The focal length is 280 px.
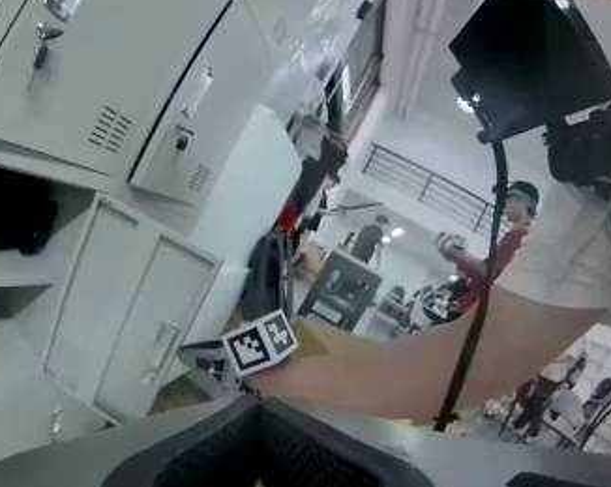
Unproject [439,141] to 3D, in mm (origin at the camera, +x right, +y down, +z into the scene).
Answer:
(2999, -2246, 6045)

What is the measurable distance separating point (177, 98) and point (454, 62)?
5836 millimetres

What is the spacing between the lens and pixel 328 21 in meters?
1.01

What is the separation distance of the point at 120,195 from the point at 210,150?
26.3 cm

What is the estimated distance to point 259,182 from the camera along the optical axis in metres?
0.93

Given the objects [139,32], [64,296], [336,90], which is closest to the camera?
[139,32]

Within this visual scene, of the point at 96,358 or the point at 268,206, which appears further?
the point at 268,206

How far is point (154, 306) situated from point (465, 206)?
22.700 feet

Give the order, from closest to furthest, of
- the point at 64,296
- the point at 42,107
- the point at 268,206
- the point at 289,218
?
the point at 42,107 → the point at 64,296 → the point at 268,206 → the point at 289,218

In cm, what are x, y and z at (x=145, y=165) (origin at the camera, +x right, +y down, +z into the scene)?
(-29.5, -15.2, 47.0)

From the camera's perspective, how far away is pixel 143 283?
439 millimetres

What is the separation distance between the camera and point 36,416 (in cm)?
42.2

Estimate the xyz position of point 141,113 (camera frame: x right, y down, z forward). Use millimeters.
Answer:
(-274, -232, 414)

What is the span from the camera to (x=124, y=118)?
1.269 feet

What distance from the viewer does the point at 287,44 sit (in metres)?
0.73

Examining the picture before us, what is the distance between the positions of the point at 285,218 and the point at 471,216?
605.5 centimetres

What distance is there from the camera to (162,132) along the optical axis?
18.55 inches

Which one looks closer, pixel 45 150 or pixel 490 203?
pixel 45 150

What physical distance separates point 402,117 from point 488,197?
2.56 m

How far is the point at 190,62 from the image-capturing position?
455 millimetres

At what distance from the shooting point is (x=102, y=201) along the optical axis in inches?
16.50

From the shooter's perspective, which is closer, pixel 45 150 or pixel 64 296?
pixel 45 150

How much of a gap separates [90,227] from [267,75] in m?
0.60
